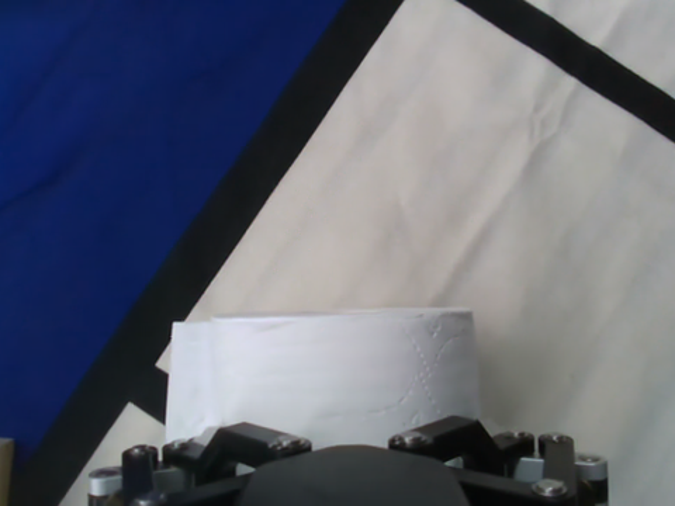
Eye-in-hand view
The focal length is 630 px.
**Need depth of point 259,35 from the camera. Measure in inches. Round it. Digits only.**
13

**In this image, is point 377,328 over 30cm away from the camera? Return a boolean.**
False

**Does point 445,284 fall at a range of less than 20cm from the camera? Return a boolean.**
False

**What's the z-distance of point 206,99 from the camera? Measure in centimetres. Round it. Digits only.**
33

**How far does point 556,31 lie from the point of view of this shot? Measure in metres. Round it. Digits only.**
0.33

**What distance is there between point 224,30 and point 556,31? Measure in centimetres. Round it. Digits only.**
18

